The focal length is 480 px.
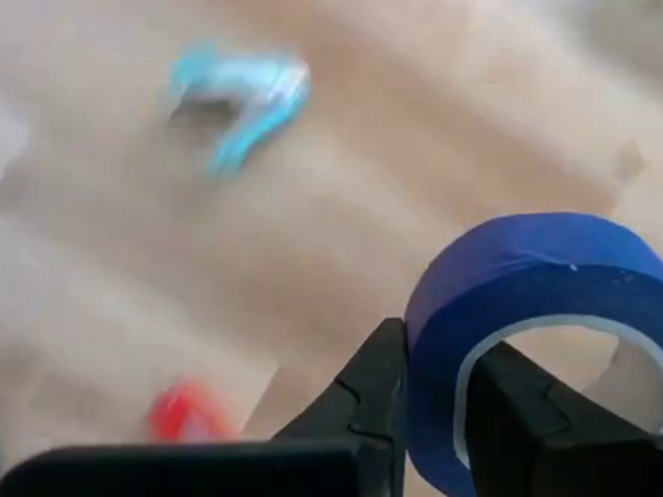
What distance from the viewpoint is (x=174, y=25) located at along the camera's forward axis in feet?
0.779

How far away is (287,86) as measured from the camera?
235 mm

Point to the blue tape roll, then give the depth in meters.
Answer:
(566,357), 0.246 meters

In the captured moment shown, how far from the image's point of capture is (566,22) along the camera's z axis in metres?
0.251

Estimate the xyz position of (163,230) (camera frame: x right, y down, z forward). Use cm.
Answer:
(-7.8, -0.8, 23.5)

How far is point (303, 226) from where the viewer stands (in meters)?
0.240

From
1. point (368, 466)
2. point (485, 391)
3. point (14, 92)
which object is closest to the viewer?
point (368, 466)

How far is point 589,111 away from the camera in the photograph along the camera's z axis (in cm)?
25.1

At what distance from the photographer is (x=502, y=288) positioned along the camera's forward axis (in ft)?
0.259

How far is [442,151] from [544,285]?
17.8 centimetres

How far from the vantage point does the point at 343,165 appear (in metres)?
0.242

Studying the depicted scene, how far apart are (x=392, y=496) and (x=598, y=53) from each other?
0.896 ft

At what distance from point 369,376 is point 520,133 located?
0.214 metres

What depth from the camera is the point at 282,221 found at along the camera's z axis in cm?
23.9

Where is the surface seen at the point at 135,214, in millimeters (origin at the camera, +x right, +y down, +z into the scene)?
(-90, -16, 234)

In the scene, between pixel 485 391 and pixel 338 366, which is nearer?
pixel 485 391

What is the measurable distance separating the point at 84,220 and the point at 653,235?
0.295 meters

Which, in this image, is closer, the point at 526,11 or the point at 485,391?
the point at 485,391
